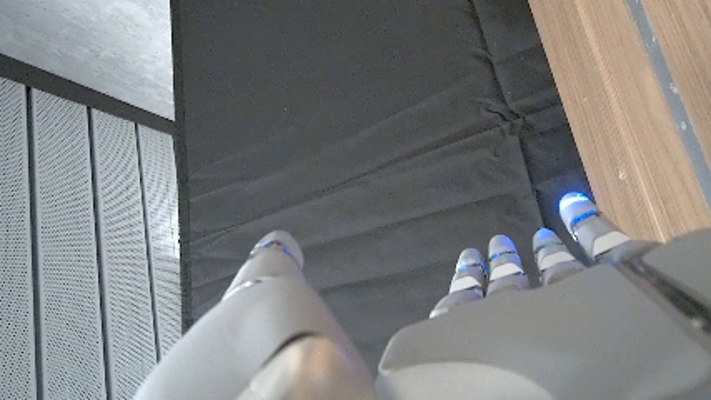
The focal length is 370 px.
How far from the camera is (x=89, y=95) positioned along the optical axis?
1.595m

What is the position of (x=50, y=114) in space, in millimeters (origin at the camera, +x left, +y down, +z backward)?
(1051, -277, -1449)

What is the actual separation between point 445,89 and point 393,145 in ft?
0.447

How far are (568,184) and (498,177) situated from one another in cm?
10.9

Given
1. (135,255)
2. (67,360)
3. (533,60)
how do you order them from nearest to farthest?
(533,60)
(67,360)
(135,255)

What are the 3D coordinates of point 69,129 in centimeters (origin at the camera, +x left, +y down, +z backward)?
(102.3, -23.7, -149.2)

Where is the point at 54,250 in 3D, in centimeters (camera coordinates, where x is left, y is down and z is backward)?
(97.3, 15.3, -135.7)

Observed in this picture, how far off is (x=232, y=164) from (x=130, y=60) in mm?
895

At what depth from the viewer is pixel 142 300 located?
1.566m

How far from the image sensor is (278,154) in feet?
2.740

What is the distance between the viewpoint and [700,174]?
8.31 inches

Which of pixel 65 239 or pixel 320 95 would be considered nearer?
pixel 320 95

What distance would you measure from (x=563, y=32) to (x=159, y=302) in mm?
1695

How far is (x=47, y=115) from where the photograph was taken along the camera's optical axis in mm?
1439

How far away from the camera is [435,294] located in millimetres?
630

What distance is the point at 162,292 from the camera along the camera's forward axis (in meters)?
1.649

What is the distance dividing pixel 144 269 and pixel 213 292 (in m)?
0.932

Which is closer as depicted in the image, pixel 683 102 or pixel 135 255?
pixel 683 102

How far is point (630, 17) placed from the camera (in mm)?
250

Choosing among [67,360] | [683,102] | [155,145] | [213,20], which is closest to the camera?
[683,102]

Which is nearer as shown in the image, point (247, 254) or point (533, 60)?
point (533, 60)

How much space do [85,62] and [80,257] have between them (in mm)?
635

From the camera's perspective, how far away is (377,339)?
667 millimetres
